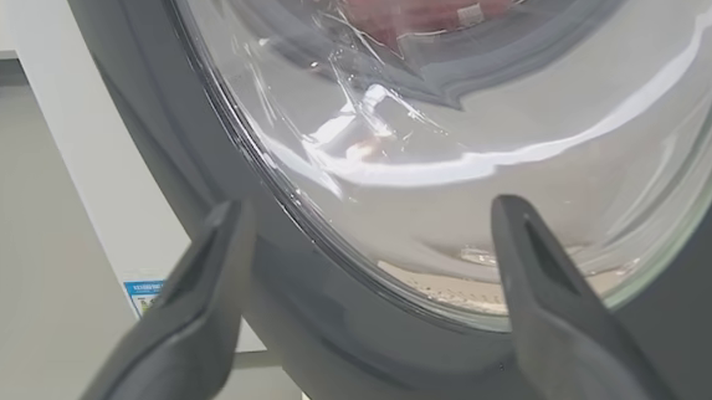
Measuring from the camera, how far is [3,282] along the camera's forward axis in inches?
24.34

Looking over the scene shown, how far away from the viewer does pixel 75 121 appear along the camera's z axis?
428 millimetres

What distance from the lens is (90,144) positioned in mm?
442

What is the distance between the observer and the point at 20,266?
2.077 feet
